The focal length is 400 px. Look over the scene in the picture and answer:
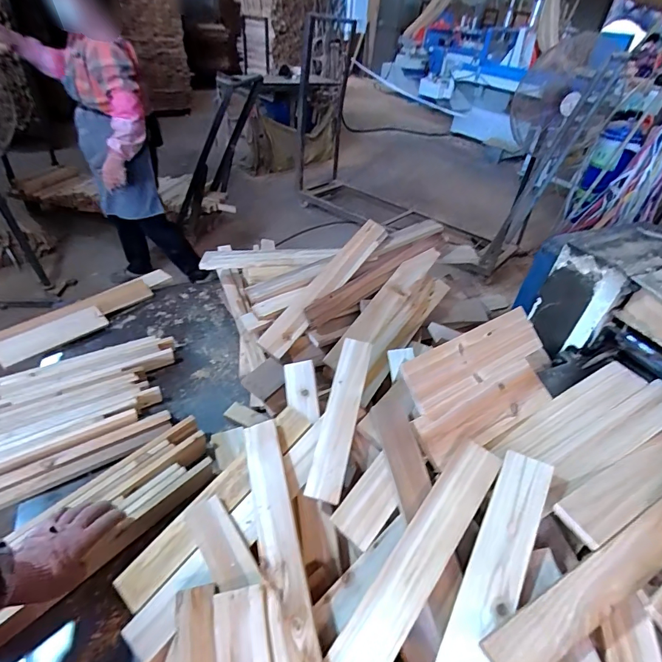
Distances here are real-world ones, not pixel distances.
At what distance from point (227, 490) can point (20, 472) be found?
45.9 centimetres

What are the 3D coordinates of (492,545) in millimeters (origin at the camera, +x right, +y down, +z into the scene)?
(199, 264, 488)

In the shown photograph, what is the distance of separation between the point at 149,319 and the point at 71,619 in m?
0.73

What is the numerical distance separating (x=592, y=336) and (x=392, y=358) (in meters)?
0.36

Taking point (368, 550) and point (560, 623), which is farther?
point (368, 550)

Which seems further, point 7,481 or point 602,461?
point 7,481

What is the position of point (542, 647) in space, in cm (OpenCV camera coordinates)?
(21.8, 32.7, 40.9)

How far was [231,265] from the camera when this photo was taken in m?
1.02

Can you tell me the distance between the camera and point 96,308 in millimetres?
1101

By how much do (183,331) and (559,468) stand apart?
3.064 feet

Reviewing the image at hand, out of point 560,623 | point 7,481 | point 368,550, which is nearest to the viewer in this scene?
point 560,623

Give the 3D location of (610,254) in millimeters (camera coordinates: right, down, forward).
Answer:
(493, -136, 699)

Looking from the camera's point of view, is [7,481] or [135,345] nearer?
[7,481]

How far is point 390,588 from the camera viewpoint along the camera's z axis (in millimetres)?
469

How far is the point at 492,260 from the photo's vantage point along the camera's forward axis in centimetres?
244.5

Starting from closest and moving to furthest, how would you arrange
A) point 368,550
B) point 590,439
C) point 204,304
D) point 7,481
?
point 368,550
point 590,439
point 7,481
point 204,304

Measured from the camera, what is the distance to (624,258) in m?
0.69

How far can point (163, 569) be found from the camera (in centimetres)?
50.3

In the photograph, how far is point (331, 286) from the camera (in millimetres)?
860

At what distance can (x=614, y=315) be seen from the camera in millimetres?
694

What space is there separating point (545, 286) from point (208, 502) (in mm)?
718

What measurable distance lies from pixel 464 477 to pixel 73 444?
0.73 metres

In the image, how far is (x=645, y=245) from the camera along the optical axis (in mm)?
742
